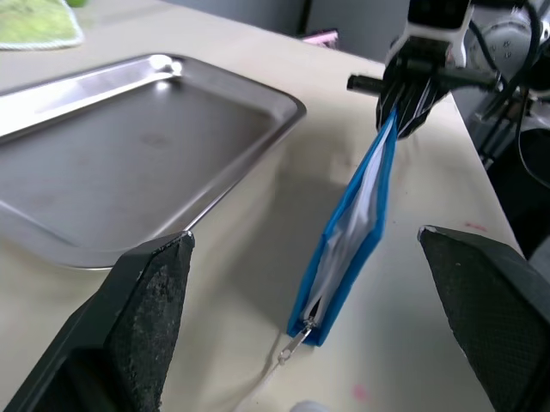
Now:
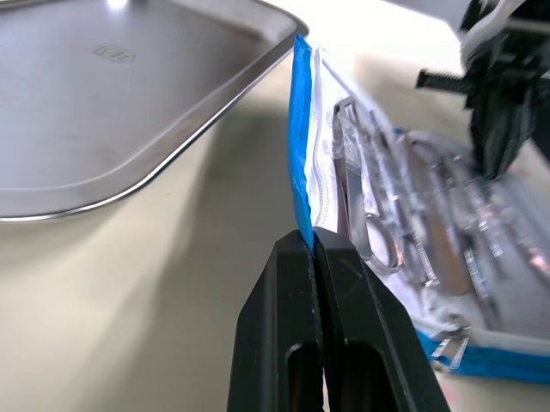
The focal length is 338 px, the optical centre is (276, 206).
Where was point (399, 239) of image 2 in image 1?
hidden
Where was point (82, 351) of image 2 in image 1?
hidden
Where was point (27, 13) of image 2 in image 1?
[99, 109]
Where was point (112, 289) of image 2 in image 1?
hidden
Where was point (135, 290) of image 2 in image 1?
hidden
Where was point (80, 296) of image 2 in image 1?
hidden
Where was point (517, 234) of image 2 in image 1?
hidden
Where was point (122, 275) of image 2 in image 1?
hidden
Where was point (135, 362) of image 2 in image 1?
hidden
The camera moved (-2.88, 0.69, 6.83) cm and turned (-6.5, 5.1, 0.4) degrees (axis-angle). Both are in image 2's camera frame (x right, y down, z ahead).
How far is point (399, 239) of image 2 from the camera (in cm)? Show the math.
Match in image 1: hidden, so can't triangulate
Estimated depth: about 14.2 cm
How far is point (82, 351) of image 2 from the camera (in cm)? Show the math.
Match in image 1: hidden, so can't triangulate
Estimated depth: about 10.2 cm
